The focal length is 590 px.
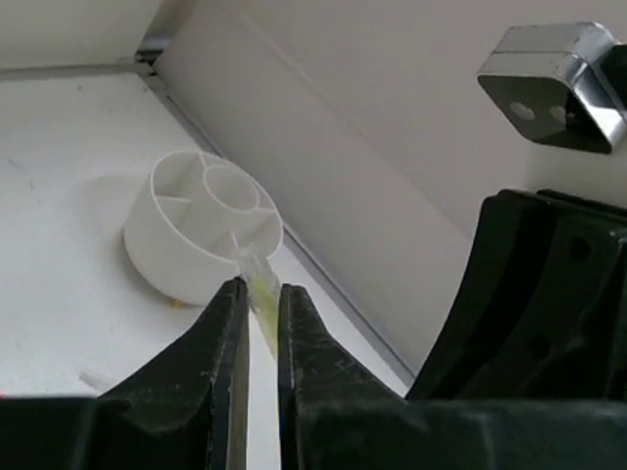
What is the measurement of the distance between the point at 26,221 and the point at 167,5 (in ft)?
1.426

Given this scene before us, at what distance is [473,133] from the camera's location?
70.0cm

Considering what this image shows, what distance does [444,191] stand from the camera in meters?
0.734

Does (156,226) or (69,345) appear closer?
(69,345)

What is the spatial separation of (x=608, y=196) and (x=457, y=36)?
20.99 inches

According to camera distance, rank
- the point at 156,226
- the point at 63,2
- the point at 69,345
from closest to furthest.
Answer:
the point at 69,345, the point at 156,226, the point at 63,2

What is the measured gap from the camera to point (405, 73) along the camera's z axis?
2.375 ft

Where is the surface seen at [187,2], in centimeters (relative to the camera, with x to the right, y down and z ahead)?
(-18.9, -34.9, 86.4)

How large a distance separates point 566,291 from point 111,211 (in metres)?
0.529

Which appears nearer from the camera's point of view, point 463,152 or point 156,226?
point 156,226

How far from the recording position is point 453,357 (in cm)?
20.9

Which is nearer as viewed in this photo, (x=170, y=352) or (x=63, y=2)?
(x=170, y=352)

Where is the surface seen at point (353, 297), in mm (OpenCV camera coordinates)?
(54, 87, 817)

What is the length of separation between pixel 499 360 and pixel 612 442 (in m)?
0.176

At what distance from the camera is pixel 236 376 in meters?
0.091

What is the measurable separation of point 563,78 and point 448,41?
544mm

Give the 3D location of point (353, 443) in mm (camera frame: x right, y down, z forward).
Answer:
(2, 12, 32)

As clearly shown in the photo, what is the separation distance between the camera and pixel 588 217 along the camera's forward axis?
19.1 centimetres

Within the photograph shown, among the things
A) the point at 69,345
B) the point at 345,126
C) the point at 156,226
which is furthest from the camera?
the point at 345,126

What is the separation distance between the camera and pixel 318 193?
819 millimetres

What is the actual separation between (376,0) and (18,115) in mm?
443

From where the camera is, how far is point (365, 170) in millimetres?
781

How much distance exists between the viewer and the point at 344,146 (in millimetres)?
789
